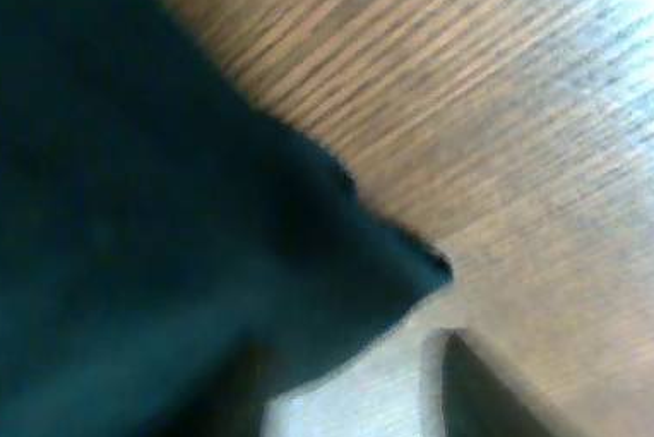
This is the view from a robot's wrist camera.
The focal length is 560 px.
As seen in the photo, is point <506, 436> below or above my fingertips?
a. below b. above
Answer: a
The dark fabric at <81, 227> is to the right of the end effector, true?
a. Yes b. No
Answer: b
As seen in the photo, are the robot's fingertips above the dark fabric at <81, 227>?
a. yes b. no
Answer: b
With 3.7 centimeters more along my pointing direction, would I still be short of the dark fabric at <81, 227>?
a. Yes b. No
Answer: b
